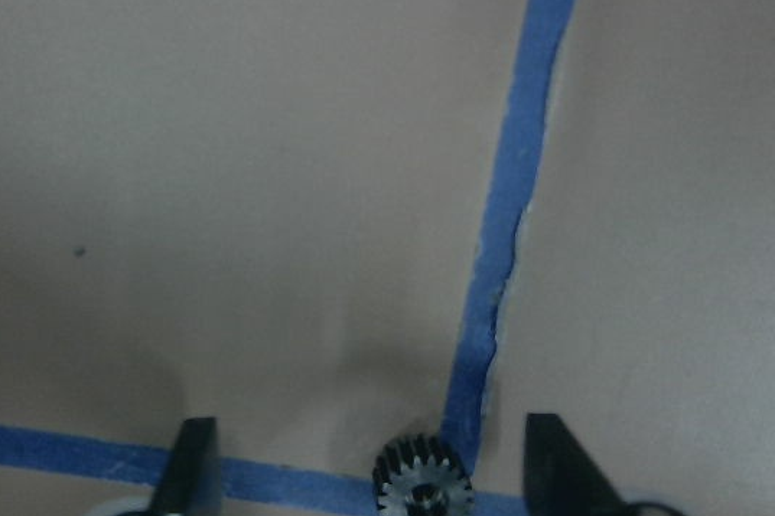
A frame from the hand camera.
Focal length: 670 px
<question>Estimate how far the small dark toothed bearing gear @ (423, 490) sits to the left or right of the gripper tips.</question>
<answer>Roughly 1.2 centimeters to the right.</answer>
